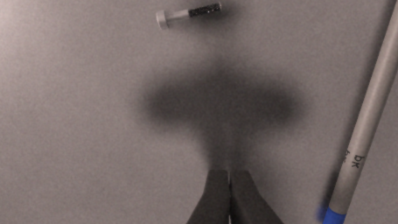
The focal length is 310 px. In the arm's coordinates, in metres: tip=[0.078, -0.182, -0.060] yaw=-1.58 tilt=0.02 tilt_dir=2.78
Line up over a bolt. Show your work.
Bolt: at (184, 15)
Where the gripper would land: (226, 174)
Error right in the image: about -0.021 m
Error up in the image: about 0.075 m
Image right, in the arm's axes = (cos(yaw), sin(yaw)) = (cos(-1.58), sin(-1.58)) = (-0.009, -1.000)
Image up, in the arm's axes = (-sin(yaw), cos(yaw)) = (1.000, -0.009)
Move = error right * image right + error up * image up = -0.021 * (-0.009, -1.000) + 0.075 * (1.000, -0.009) = (0.075, 0.020) m
Target = tip + move = (0.078, -0.182) + (0.075, 0.020) = (0.153, -0.162) m
Length of the move = sqrt(0.075^2 + 0.020^2) = 0.078 m
Lined up before the move (within 0.02 m)? 0.078 >= 0.02, so no
